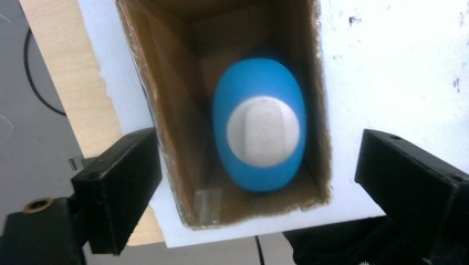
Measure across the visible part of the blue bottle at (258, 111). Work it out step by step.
Real span ~ 7.9 cm
Endpoints: (255, 58), (264, 191)
Span in pixels = sqrt((264 - 255)**2 + (191 - 58)**2) = 133 px
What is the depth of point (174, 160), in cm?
14.9
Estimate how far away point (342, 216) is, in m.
0.325
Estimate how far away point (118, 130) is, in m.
0.334
